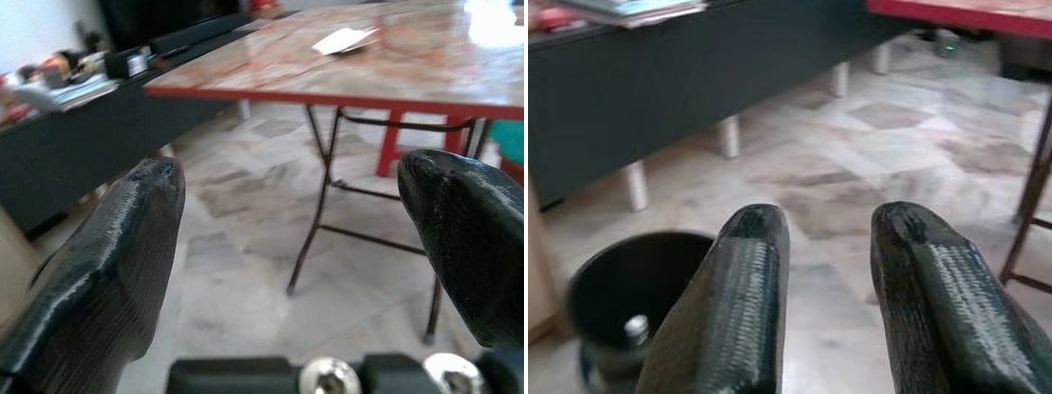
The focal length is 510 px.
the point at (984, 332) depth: 6.0 centimetres
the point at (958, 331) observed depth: 6.1 centimetres
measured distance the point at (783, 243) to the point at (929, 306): 2.8 centimetres
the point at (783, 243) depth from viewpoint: 8.5 centimetres
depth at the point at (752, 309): 6.4 centimetres
